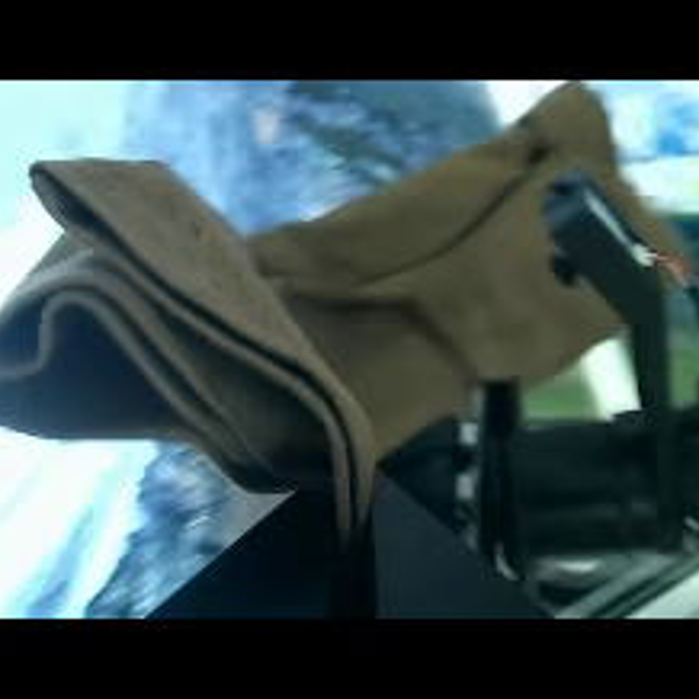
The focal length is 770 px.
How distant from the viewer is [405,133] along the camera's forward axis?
0.595 meters

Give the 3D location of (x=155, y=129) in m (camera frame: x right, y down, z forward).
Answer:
(-0.132, -0.149, 0.521)

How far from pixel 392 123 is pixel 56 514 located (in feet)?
1.212

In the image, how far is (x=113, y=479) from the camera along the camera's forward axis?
47.3 centimetres

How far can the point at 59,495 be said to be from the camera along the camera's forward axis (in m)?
0.459

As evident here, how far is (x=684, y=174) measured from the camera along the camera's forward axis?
69.8 centimetres

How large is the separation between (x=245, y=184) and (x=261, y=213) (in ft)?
0.075

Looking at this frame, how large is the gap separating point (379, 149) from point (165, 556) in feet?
1.087

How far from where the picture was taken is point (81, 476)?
46.6cm

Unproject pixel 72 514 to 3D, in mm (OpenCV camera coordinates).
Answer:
(-168, 100, 460)

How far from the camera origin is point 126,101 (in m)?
0.517

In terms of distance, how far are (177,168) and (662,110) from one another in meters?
0.438

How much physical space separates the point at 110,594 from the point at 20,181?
26.4 centimetres

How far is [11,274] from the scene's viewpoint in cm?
46.7

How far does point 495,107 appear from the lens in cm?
63.2

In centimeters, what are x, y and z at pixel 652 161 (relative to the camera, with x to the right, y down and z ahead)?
(26.6, -16.5, 68.9)

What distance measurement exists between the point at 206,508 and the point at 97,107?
0.899 ft

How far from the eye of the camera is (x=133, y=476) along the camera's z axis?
0.477 m
